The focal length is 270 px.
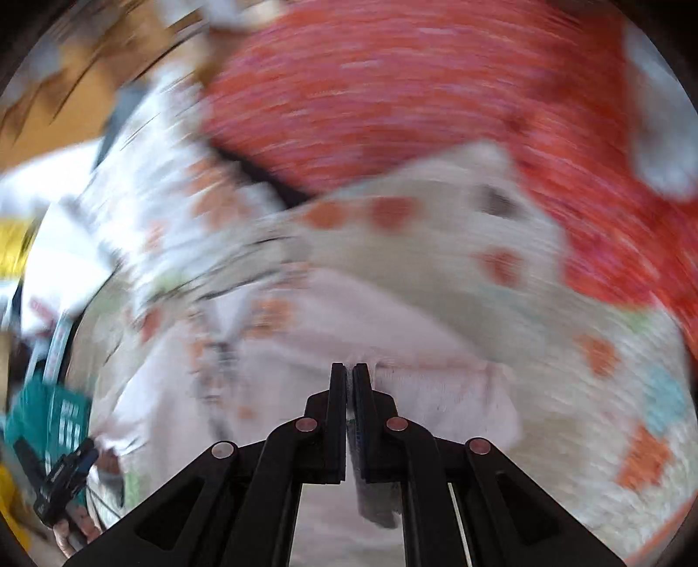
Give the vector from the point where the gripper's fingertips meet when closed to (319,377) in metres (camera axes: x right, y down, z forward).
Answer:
(-0.029, 0.048, 0.154)

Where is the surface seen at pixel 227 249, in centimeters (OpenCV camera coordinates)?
(-22.0, -9.4, 46.2)

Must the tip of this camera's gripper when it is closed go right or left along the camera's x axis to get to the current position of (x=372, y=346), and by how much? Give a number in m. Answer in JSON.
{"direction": "right", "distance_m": 0.030}

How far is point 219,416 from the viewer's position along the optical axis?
1.023ft

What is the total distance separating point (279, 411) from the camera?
0.901 ft

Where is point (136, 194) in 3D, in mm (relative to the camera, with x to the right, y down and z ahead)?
(-399, -201, 368)

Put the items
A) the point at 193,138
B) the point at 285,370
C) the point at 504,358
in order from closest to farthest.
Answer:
the point at 504,358, the point at 285,370, the point at 193,138

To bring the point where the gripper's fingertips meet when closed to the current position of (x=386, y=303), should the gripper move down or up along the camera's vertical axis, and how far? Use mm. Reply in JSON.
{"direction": "up", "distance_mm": 32}

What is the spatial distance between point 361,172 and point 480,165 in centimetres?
22.7

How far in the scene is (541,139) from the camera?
0.286 metres

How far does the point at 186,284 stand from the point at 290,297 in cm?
28.4

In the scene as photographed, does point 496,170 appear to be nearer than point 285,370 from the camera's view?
No

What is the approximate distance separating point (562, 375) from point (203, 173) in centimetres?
58.0

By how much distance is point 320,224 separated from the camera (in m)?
0.435

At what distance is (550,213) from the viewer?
0.291m

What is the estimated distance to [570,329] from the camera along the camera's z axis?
0.724 ft

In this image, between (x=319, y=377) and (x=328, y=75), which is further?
(x=328, y=75)

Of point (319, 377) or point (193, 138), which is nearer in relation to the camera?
point (319, 377)

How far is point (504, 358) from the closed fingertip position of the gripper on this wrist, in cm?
20.3

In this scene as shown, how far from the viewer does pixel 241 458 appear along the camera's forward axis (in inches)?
2.55

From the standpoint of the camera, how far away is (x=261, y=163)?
0.443 m

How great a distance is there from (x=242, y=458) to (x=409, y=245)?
1.083ft

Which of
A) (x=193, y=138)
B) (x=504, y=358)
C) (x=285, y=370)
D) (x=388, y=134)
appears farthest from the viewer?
(x=388, y=134)

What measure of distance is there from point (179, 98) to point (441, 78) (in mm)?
453

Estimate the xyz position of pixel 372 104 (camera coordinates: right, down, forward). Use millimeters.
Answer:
(47, -331, 364)

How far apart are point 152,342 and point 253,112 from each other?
489mm

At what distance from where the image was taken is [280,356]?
1.036ft
